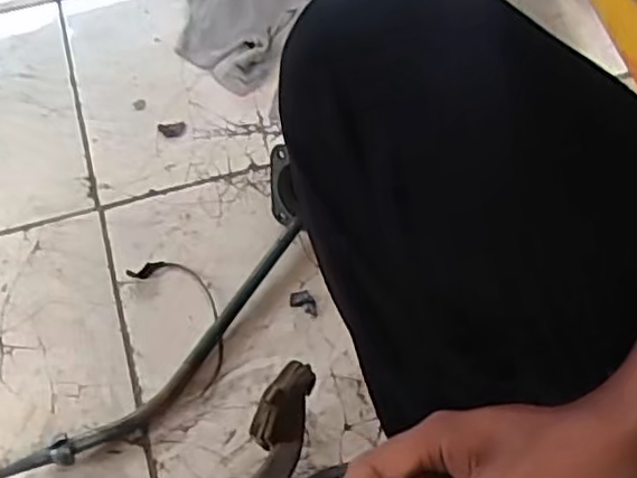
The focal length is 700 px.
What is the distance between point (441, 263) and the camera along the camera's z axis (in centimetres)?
49.0

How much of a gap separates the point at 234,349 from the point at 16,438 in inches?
9.50

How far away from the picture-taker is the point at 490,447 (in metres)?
0.32

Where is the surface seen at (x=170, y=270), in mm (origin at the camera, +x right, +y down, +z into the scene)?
(-172, 39, 813)

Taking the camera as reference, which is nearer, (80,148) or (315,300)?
(315,300)

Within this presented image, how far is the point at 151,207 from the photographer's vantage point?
0.86 m

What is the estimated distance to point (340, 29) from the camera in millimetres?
391

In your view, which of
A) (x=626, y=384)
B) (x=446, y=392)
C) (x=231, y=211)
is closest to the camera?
(x=626, y=384)

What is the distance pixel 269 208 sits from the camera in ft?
2.81

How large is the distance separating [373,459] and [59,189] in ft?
2.17

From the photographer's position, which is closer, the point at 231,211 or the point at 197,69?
the point at 231,211

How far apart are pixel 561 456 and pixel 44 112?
2.720 ft

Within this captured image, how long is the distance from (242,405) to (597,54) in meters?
0.67

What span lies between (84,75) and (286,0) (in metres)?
0.29

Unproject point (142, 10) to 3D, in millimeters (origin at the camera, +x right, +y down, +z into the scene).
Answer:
(-252, -320, 1047)

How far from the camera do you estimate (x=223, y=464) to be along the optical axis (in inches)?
27.31

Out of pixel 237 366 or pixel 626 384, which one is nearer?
pixel 626 384

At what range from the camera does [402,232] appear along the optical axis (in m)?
0.47

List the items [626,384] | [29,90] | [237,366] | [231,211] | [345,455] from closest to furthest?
[626,384] → [345,455] → [237,366] → [231,211] → [29,90]

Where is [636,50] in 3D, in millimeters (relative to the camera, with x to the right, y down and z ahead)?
(343, -199, 780)

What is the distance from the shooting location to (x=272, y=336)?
767 mm

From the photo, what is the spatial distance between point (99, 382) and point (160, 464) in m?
0.12

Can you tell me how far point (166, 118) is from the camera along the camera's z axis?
938 millimetres
